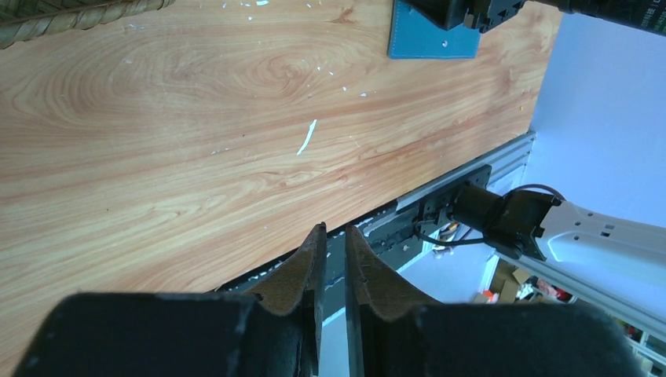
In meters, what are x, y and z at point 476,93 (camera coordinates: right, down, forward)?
(0.188, -0.135, 0.464)

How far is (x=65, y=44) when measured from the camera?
163mm

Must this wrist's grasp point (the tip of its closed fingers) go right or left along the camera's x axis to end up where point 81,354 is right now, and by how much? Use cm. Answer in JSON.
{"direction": "left", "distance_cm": 2.2}

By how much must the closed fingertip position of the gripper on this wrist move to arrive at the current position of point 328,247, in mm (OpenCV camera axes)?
(-10, 43, 221)

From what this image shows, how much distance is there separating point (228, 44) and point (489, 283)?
926 millimetres

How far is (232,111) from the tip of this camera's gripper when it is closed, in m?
0.134

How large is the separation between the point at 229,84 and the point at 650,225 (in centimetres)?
43.1

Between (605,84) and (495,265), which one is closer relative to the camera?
(605,84)

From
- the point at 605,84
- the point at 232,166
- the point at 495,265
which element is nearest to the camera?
the point at 232,166

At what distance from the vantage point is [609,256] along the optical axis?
0.363 metres

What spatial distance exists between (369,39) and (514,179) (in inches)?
22.11

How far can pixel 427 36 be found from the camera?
336 millimetres

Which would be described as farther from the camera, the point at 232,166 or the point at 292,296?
the point at 232,166

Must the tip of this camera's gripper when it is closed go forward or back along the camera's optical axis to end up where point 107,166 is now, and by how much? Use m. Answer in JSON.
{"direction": "forward", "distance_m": 0.046}

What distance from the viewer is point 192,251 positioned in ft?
0.839

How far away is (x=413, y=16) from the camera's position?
313 millimetres

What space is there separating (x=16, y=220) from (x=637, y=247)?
1.663 ft

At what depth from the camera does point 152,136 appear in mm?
206

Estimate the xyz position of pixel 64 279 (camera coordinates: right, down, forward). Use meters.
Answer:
(-0.166, 0.053, 0.203)

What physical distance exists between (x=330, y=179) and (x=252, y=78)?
0.413ft

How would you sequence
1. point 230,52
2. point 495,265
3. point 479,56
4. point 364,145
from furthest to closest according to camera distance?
point 495,265 > point 479,56 > point 364,145 > point 230,52

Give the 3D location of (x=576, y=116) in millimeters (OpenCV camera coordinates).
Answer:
(450, -142, 636)

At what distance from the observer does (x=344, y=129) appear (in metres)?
0.316

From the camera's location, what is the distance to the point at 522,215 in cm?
44.5

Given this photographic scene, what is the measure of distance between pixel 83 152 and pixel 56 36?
0.191 feet

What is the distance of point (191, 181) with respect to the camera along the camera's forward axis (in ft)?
0.766

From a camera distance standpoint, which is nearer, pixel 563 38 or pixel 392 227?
pixel 392 227
